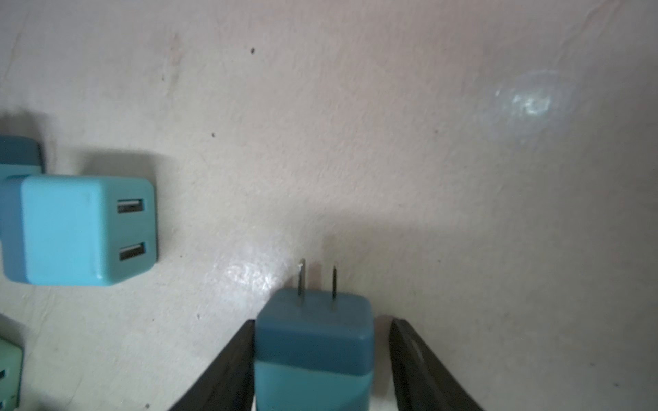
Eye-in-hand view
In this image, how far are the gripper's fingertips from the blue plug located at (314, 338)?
~22 mm
